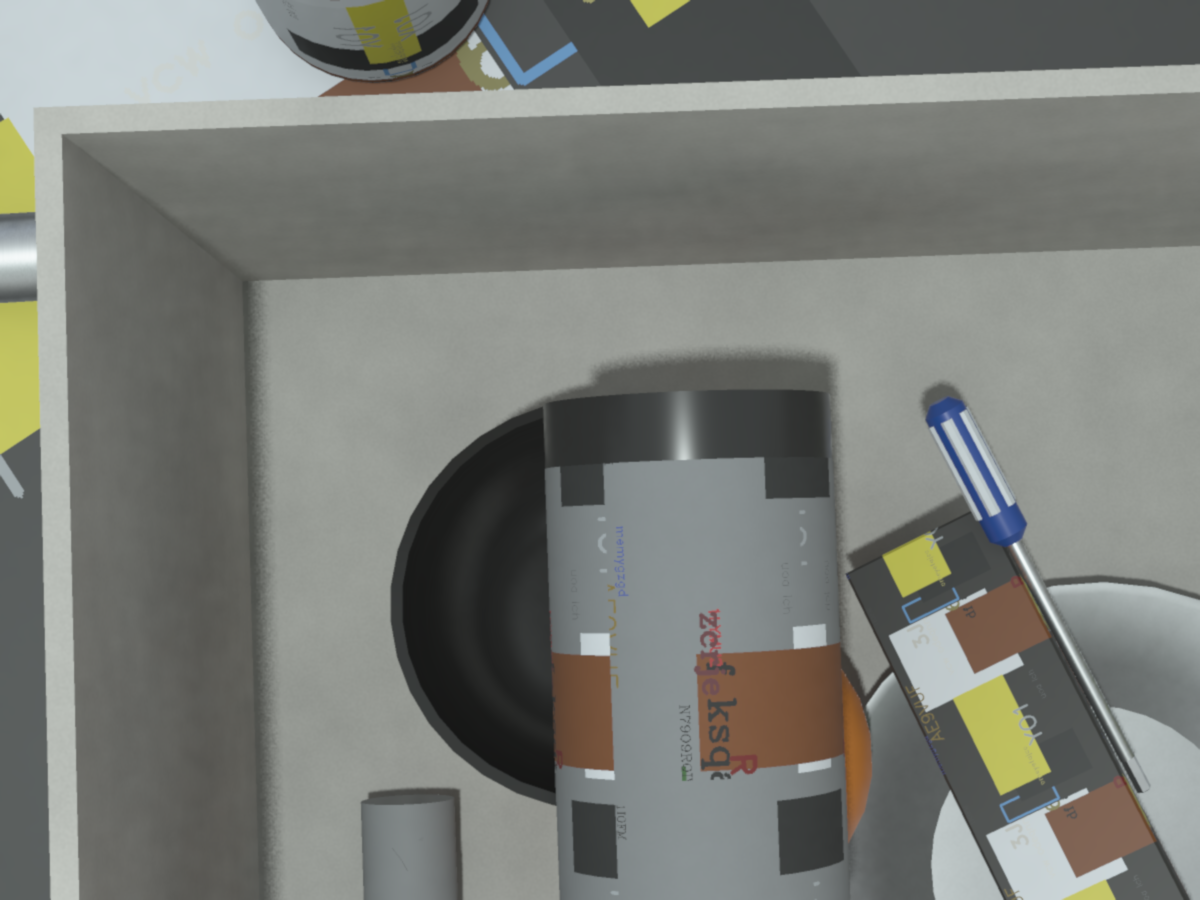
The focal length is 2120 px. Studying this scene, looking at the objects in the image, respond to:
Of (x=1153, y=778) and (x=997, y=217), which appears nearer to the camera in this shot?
(x=997, y=217)

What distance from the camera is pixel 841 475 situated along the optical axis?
64.1 cm

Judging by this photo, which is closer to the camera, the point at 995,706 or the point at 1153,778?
the point at 995,706

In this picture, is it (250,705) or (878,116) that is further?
(250,705)

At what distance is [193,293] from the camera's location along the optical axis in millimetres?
564

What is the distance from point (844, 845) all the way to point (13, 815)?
0.281 m

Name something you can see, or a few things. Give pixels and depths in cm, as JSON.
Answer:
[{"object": "screwdriver", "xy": [1008, 533], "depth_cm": 56.8}]

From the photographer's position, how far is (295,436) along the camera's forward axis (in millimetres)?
642

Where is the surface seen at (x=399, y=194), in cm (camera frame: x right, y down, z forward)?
(-4.8, -6.1, 50.9)

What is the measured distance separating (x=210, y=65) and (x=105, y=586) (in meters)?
0.249

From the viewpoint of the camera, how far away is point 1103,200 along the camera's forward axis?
1.822 ft

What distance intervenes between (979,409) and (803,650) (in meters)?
0.195

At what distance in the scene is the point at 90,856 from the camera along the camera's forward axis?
429 millimetres

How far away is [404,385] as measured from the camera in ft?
2.108

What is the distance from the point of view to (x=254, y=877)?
24.65 inches

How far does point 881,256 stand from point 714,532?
20.6cm

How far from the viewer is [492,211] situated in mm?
537

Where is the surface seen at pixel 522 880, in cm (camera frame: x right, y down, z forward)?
(-2.3, 12.9, 63.4)
